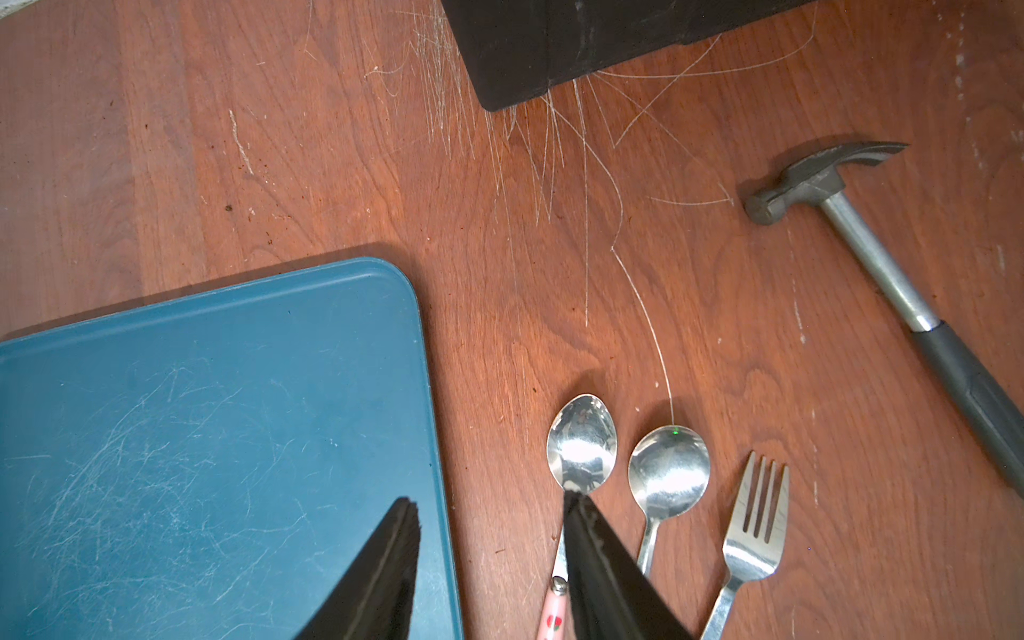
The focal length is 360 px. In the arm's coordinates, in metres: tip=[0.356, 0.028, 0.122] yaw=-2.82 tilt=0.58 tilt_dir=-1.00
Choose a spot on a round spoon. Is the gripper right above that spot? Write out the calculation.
Round spoon: at (670, 461)
Spot straight below the gripper: (528, 430)
Error right in the image ≈ 0.071 m
Error up in the image ≈ -0.008 m
Image right, in the arm's axes = (cos(yaw), sin(yaw)) = (cos(-2.82), sin(-2.82)) = (-0.949, -0.316)
Image up, in the arm's axes = (-sin(yaw), cos(yaw)) = (0.316, -0.949)
Move = error right × image right + error up × image up = 0.071 × (-0.949, -0.316) + (-0.008) × (0.316, -0.949) = (-0.070, -0.015) m
Target = tip + move = (0.356, 0.028) + (-0.070, -0.015) = (0.286, 0.013) m
Distance to move = √((-0.070)² + (-0.015)²) = 0.072 m
Lined up (within 0.02 m)? 0.072 ≥ 0.02, so no
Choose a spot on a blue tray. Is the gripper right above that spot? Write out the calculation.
Blue tray: at (218, 434)
Spot straight below the gripper: (528, 430)
Error right in the image ≈ -0.203 m
Error up in the image ≈ -0.010 m
Image right, in the arm's axes = (cos(yaw), sin(yaw)) = (cos(-2.82), sin(-2.82)) = (-0.949, -0.316)
Image up, in the arm's axes = (-sin(yaw), cos(yaw)) = (0.316, -0.949)
Move = error right × image right + error up × image up = -0.203 × (-0.949, -0.316) + (-0.010) × (0.316, -0.949) = (0.189, 0.074) m
Target = tip + move = (0.356, 0.028) + (0.189, 0.074) = (0.545, 0.102) m
Distance to move = √(0.189² + 0.074²) = 0.203 m
Lined up (within 0.02 m)? 0.203 ≥ 0.02, so no
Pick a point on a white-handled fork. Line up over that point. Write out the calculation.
White-handled fork: at (755, 536)
Spot straight below the gripper: (528, 430)
Error right in the image ≈ 0.109 m
Error up in the image ≈ -0.040 m
Image right, in the arm's axes = (cos(yaw), sin(yaw)) = (cos(-2.82), sin(-2.82)) = (-0.949, -0.316)
Image up, in the arm's axes = (-sin(yaw), cos(yaw)) = (0.316, -0.949)
Move = error right × image right + error up × image up = 0.109 × (-0.949, -0.316) + (-0.040) × (0.316, -0.949) = (-0.116, 0.004) m
Target = tip + move = (0.356, 0.028) + (-0.116, 0.004) = (0.240, 0.032) m
Distance to move = √((-0.116)² + 0.004²) = 0.116 m
Lined up before the move (within 0.02 m)? 0.116 ≥ 0.02, so no
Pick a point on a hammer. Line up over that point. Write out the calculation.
Hammer: at (812, 183)
Spot straight below the gripper: (528, 430)
Error right in the image ≈ 0.142 m
Error up in the image ≈ 0.119 m
Image right, in the arm's axes = (cos(yaw), sin(yaw)) = (cos(-2.82), sin(-2.82)) = (-0.949, -0.316)
Image up, in the arm's axes = (-sin(yaw), cos(yaw)) = (0.316, -0.949)
Move = error right × image right + error up × image up = 0.142 × (-0.949, -0.316) + 0.119 × (0.316, -0.949) = (-0.097, -0.158) m
Target = tip + move = (0.356, 0.028) + (-0.097, -0.158) = (0.259, -0.130) m
Distance to move = √((-0.097)² + (-0.158)²) = 0.185 m
Lined up before the move (within 0.02 m)? 0.185 ≥ 0.02, so no
